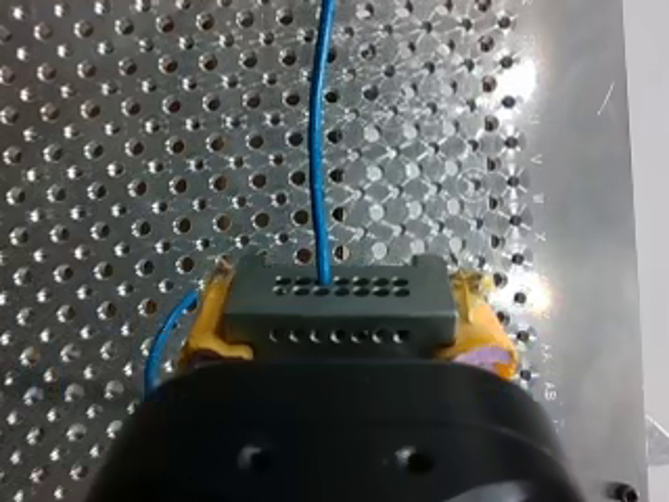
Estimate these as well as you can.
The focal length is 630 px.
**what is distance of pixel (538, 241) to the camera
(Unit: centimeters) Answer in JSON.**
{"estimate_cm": 33.5}

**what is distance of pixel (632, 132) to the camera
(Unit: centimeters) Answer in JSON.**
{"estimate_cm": 34.3}

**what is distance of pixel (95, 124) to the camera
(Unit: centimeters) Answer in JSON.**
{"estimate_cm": 33.2}

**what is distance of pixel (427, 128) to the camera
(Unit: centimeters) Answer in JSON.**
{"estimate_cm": 33.4}

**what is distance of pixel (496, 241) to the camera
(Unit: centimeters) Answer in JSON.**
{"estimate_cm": 33.6}

